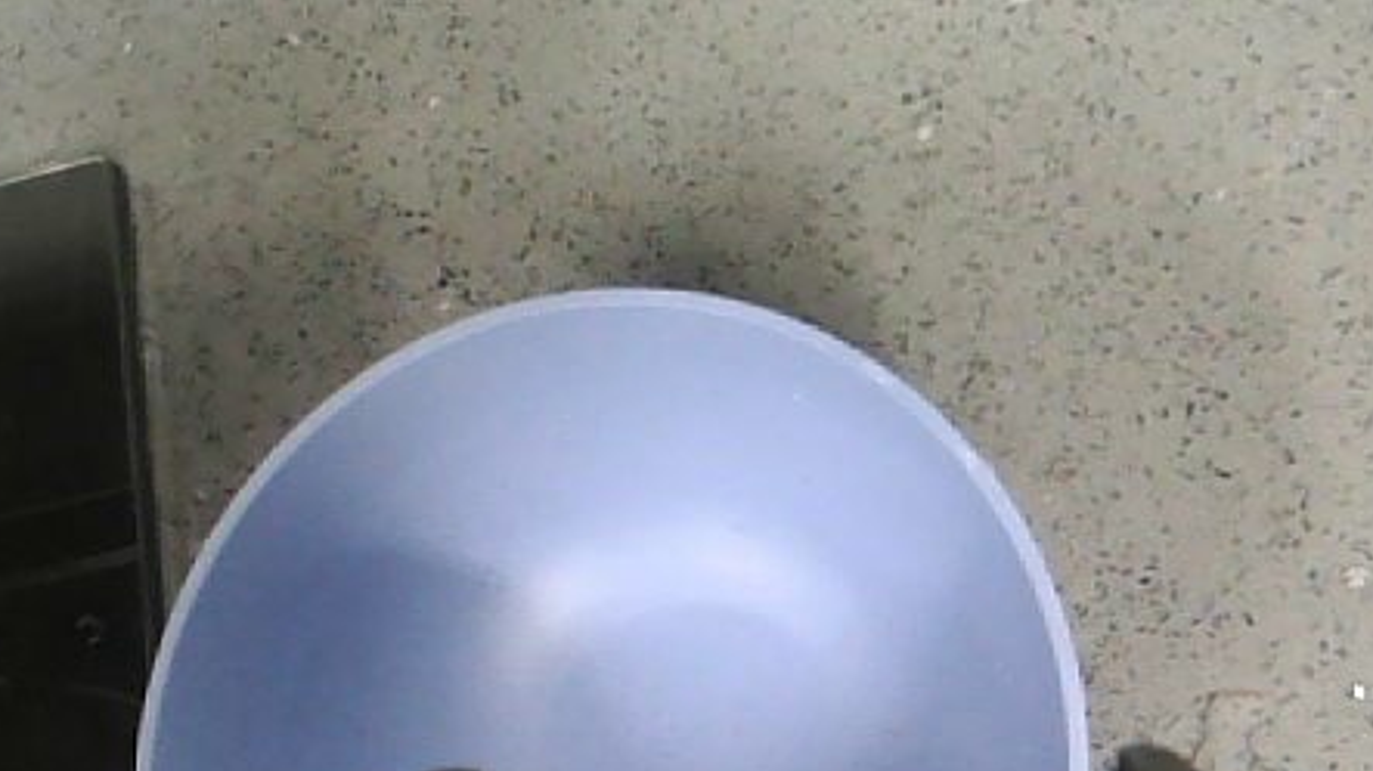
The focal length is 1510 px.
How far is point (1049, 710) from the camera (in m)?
0.233
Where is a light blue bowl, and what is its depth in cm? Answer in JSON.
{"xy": [646, 558], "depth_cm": 30.6}
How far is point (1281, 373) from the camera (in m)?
0.306
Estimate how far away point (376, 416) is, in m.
0.264
